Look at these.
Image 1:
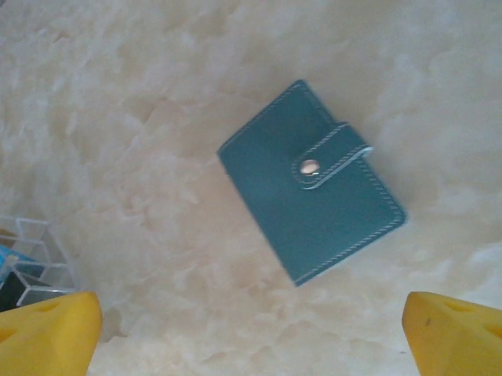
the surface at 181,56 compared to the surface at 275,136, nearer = surface at 275,136
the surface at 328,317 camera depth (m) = 0.186
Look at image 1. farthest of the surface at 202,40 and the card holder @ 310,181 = surface at 202,40
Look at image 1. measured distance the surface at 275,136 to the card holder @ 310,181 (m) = 0.037
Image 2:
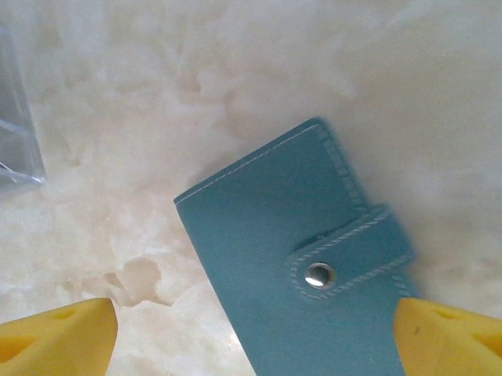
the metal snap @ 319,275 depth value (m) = 0.120
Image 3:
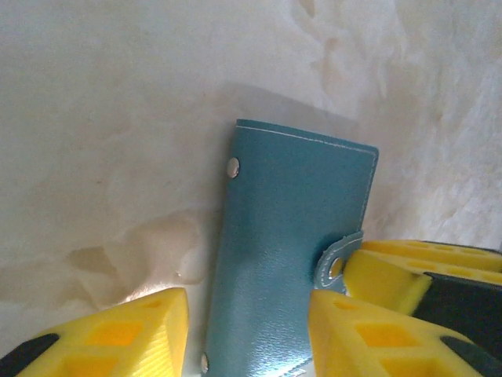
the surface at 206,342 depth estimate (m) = 0.122
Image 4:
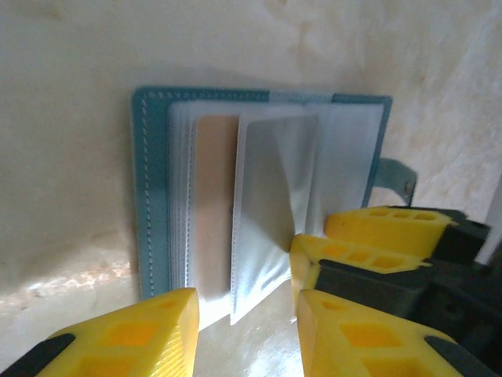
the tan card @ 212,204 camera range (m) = 0.125
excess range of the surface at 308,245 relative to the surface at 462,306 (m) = 0.050
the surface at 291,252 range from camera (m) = 0.163
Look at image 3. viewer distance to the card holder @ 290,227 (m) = 0.117
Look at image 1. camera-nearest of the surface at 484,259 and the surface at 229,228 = surface at 484,259
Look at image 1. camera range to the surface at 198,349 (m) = 0.228
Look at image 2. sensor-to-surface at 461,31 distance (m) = 0.113
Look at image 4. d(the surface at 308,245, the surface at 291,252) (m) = 0.020
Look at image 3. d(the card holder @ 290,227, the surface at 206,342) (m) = 0.056
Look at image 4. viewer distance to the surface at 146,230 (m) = 0.111
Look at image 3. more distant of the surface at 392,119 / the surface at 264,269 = surface at 392,119
